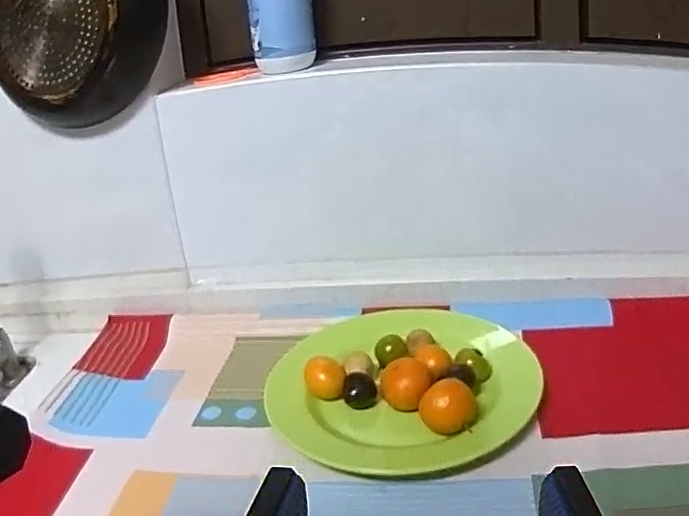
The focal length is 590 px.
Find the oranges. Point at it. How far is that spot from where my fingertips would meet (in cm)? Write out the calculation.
Where the fingertips would meet: at (427, 484), depth: about 12.9 cm
Oranges: at (446, 406), depth: about 41.0 cm
Forward = object depth - fingertip depth = 41.0 - 12.9 = 28.1 cm
Right of the fingertips: about 1.6 cm
Down from the fingertips: about 2.3 cm
Total distance = sqrt(forward^2 + right^2 + down^2) = sqrt(28.1^2 + 1.6^2 + 2.3^2) = 28.2 cm
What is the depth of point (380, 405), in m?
0.46
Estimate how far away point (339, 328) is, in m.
0.55
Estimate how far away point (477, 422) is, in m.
0.42
